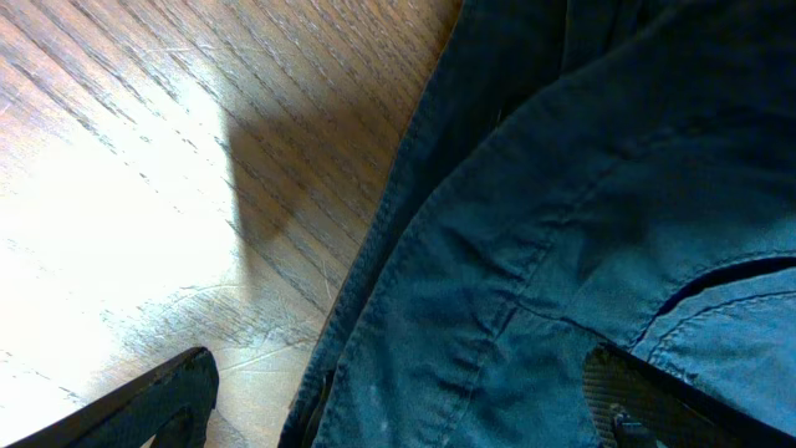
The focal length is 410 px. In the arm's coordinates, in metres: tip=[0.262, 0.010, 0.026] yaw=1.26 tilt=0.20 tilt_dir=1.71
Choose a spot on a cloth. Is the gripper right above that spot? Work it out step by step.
Cloth: pixel (585, 225)
Spot straight below the gripper: (375, 286)
Gap right in the image ~ 0.072 m
Gap up in the image ~ 0.017 m
Image right, in the arm's axes = (cos(yaw), sin(yaw)) = (cos(1.26), sin(1.26)) = (0.306, 0.952)
Image up, in the arm's axes = (-sin(yaw), cos(yaw)) = (-0.952, 0.306)
Move = gap right * image right + gap up * image up = 0.072 * (0.306, 0.952) + 0.017 * (-0.952, 0.306) = (0.006, 0.074) m
Target = tip + move = (0.262, 0.010) + (0.006, 0.074) = (0.268, 0.084) m
Distance to move = sqrt(0.006**2 + 0.074**2) = 0.074 m
Lined up (within 0.02 m)? 0.074 >= 0.02, so no
